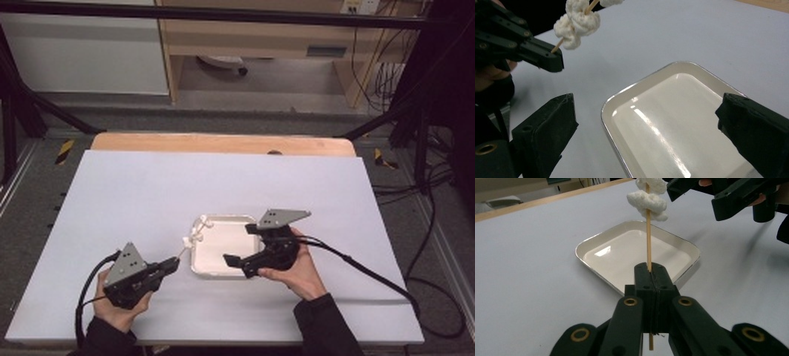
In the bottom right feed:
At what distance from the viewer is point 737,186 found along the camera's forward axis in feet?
0.449

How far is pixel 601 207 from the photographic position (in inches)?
15.38

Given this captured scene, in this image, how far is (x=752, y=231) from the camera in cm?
33.6

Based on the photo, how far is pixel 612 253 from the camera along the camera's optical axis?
259 mm

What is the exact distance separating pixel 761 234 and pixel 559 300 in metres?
0.392

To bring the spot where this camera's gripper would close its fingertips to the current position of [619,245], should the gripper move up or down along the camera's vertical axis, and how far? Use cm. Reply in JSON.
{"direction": "up", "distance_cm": 4.5}

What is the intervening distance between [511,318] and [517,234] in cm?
18.2

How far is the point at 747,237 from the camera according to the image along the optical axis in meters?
0.316

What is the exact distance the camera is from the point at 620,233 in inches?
11.74

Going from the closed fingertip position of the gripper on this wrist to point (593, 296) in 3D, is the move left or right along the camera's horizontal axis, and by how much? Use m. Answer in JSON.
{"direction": "left", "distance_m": 0.057}

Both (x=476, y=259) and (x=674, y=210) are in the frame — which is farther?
(x=674, y=210)

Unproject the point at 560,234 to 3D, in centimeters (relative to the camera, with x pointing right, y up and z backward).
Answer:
(-13.2, 6.0, -29.6)

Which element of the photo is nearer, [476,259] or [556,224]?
[476,259]

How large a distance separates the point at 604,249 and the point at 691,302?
21.4 centimetres

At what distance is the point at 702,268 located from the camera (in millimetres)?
246

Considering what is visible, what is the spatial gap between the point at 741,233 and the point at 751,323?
0.214m

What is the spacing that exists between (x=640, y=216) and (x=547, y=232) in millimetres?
194

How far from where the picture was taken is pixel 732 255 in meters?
0.272

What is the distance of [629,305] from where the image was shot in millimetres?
69

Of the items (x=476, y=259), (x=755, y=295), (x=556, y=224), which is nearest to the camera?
(x=755, y=295)

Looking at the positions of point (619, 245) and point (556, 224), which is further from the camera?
point (556, 224)

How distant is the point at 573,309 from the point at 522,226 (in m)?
0.235

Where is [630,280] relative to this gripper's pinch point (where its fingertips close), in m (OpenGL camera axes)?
(-0.012, -0.011, -0.105)

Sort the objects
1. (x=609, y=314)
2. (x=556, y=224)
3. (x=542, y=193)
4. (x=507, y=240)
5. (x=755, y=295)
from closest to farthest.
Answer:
(x=609, y=314), (x=755, y=295), (x=507, y=240), (x=556, y=224), (x=542, y=193)

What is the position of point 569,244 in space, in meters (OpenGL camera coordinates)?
(-0.108, 0.039, -0.276)

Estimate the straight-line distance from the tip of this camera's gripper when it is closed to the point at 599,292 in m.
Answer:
0.107

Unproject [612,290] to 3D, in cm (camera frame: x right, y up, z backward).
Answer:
(-2.5, -3.1, -20.6)
